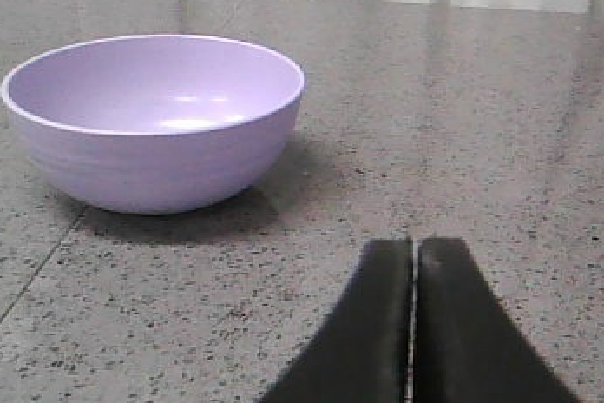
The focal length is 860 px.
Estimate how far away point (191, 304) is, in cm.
33.5
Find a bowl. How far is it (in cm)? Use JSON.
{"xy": [153, 92], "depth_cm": 45.6}
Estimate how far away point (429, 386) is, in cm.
9.3
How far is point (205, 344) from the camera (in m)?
0.314
